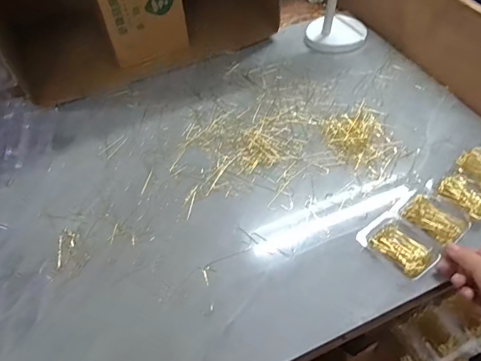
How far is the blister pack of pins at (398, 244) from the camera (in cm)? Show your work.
Endpoints: (368, 225), (431, 268)
Actual size ≈ 9.8 cm
Size in pixels = √((431 − 368)² + (268 − 225)²) = 76 px
Focal length ≈ 400 px
Depth = focal length × actual size / size in pixels = 400 × 9.8 / 76 = 51.6 cm
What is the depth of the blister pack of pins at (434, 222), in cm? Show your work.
Endpoints: (410, 201), (460, 237)
Actual size ≈ 8.3 cm
Size in pixels = √((460 − 410)² + (237 − 201)²) = 62 px
Depth = focal length × actual size / size in pixels = 400 × 8.3 / 62 = 53.5 cm
